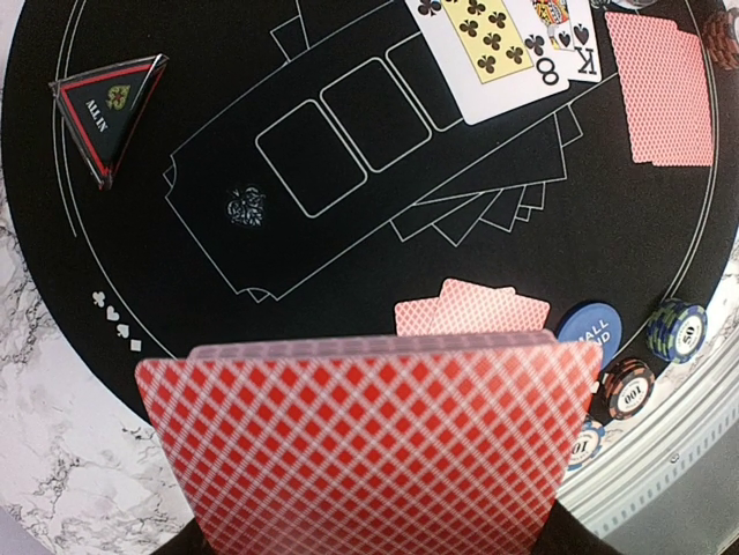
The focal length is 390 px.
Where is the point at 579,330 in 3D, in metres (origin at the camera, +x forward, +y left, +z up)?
(0.199, -0.114, -0.025)

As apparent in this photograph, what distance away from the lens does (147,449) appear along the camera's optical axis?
203 millimetres

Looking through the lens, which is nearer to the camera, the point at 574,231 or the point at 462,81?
the point at 462,81

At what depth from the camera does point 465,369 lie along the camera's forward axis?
4.5cm

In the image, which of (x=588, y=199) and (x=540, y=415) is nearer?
(x=540, y=415)

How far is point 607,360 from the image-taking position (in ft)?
0.677

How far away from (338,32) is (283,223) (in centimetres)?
9.2

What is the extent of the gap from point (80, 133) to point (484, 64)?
0.200 metres

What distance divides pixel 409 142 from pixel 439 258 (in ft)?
0.183

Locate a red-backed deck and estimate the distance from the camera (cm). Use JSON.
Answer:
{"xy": [370, 445], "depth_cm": 4.8}

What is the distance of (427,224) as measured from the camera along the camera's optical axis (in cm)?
17.9

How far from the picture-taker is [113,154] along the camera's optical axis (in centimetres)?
15.0

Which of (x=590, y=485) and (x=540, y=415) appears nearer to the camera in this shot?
(x=540, y=415)

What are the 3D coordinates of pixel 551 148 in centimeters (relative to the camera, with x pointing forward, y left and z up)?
(17.3, -8.7, 6.8)

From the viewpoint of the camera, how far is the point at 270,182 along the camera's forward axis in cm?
16.7

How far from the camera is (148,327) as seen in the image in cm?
18.0

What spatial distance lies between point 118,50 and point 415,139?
156 millimetres

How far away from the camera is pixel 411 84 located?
0.160 metres
